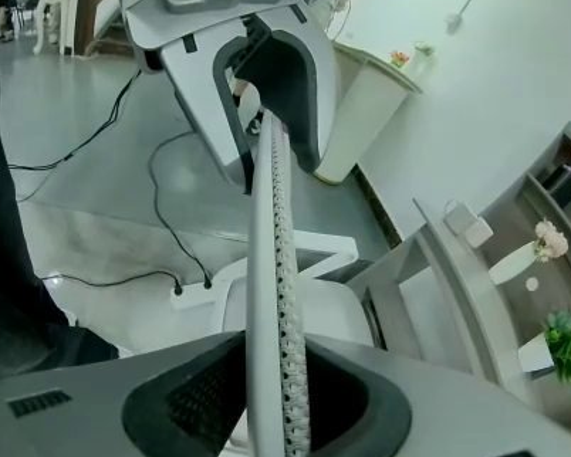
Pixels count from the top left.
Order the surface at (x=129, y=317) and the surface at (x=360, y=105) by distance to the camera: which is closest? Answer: The surface at (x=129, y=317)
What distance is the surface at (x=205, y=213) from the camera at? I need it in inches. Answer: Roughly 31.0 inches
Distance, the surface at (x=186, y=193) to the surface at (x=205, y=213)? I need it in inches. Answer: Roughly 4.8 inches
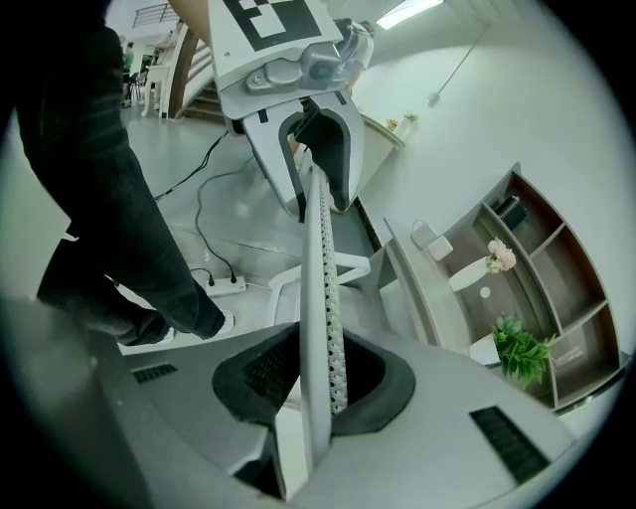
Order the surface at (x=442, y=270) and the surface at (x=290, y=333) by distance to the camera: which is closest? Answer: The surface at (x=290, y=333)
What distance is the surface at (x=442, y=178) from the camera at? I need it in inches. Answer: Roughly 29.2 inches
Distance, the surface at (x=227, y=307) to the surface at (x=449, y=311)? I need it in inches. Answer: Roughly 39.3 inches
